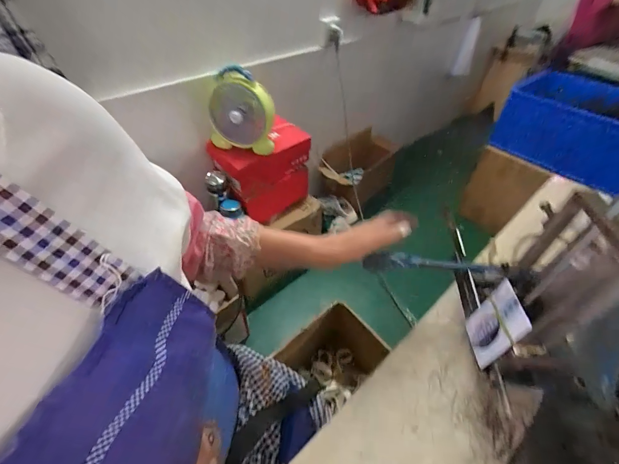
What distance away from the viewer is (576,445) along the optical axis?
30.6 cm

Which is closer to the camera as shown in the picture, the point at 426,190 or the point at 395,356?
the point at 395,356

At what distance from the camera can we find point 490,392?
36.7 cm

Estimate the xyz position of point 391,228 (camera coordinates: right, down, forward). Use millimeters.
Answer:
(106, -4, 381)

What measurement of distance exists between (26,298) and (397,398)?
0.376 meters

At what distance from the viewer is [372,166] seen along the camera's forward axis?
60.06 inches

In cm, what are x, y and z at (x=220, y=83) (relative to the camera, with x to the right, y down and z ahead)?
(-27.4, -45.7, 90.9)

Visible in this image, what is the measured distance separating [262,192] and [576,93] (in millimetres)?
1133

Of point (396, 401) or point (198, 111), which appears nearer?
point (396, 401)

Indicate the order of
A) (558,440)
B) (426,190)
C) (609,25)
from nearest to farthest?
(558,440), (609,25), (426,190)

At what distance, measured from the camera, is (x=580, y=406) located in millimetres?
327

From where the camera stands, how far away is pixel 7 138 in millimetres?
141

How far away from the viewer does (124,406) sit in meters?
0.169

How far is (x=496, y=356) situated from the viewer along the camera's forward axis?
0.981 feet

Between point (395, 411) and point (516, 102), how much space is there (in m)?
1.137

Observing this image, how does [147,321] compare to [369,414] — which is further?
[369,414]

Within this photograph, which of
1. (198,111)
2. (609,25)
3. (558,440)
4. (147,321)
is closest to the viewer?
(147,321)

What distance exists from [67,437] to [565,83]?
4.776 feet

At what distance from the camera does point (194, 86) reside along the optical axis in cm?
92.1

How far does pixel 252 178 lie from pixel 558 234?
0.928 m

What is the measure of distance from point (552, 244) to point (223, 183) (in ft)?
3.109

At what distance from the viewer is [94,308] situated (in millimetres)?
162

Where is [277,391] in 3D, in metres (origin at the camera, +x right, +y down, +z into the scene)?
(-0.048, 0.241, 0.448)
